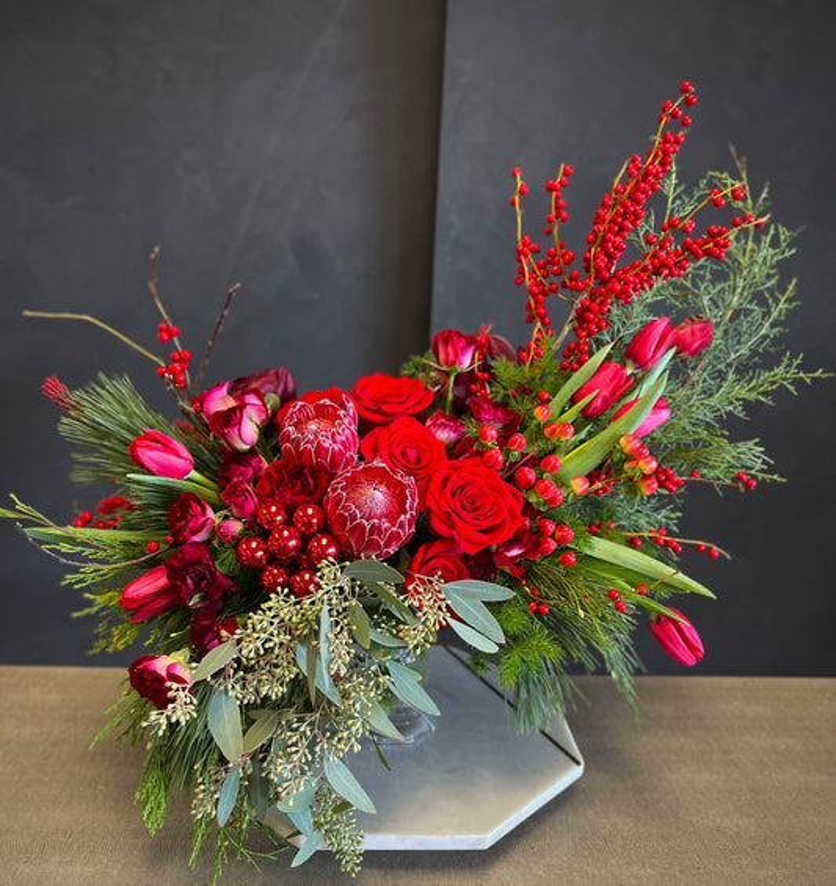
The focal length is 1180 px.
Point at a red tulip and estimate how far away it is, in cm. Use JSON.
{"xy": [162, 455], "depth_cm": 84.4}
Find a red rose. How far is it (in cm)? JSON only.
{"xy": [472, 505], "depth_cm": 84.0}
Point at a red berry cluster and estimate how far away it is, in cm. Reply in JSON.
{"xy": [289, 548], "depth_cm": 82.2}
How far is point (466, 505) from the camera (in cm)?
83.9
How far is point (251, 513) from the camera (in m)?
0.853
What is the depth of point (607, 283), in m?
0.943
